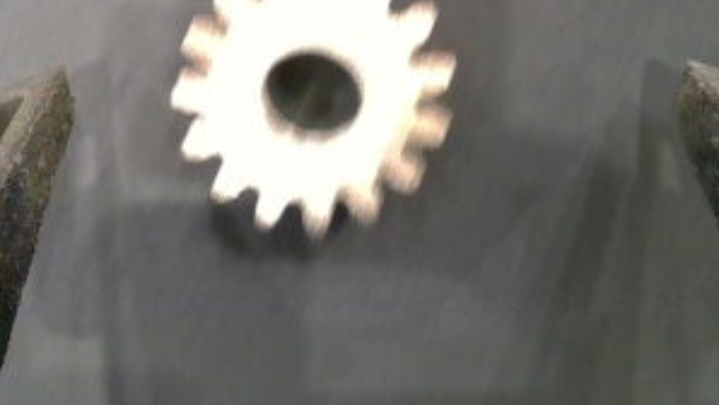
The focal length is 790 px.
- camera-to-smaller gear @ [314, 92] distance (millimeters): 131
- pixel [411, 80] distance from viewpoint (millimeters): 116
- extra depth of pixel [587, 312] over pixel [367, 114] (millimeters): 38
